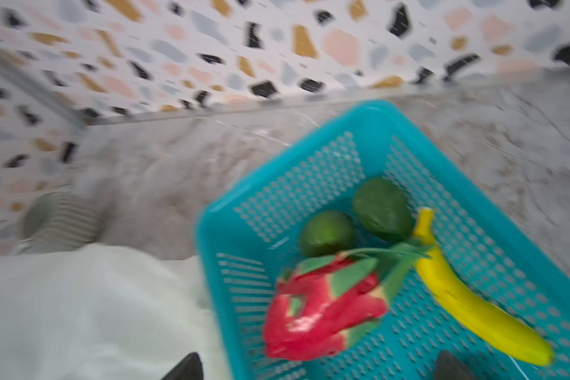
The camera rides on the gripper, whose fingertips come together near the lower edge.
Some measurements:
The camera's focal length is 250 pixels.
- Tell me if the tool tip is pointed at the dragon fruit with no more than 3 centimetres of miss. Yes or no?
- no
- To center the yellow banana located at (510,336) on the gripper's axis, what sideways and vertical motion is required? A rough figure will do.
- Move 16 centimetres to the right and 9 centimetres down.
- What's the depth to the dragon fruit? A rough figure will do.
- Depth: 23 centimetres.
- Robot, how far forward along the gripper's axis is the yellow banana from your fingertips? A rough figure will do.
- That'd be 9 centimetres.
